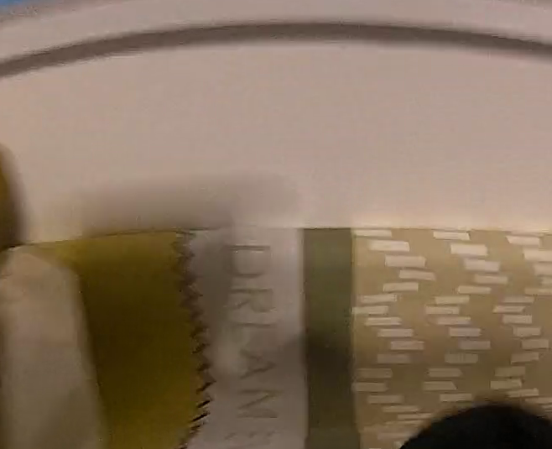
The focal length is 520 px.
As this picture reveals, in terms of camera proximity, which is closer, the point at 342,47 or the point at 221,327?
the point at 342,47

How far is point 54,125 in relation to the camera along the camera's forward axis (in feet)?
0.586

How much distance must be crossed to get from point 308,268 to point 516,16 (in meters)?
0.126

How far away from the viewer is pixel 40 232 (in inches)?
8.47

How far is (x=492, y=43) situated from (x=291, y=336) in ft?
0.466

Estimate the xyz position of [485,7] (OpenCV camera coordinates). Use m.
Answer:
(0.060, -0.071, 0.143)

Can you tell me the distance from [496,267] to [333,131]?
9.1 centimetres

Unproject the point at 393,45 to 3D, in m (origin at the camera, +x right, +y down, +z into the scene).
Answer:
(0.034, -0.059, 0.157)

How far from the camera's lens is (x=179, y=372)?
0.211m

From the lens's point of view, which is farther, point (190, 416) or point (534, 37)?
point (190, 416)

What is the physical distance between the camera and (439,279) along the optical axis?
20.6 centimetres

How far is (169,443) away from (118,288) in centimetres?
6.6

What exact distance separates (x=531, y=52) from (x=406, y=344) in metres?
0.132

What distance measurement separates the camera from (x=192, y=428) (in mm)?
200

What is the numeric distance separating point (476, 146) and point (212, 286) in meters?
0.119

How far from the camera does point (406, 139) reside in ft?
0.588

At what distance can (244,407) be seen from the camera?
0.688 feet

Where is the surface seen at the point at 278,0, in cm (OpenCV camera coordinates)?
(-0.2, -6.9, 14.9)

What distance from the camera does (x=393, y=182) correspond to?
192mm

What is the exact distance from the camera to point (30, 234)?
216mm
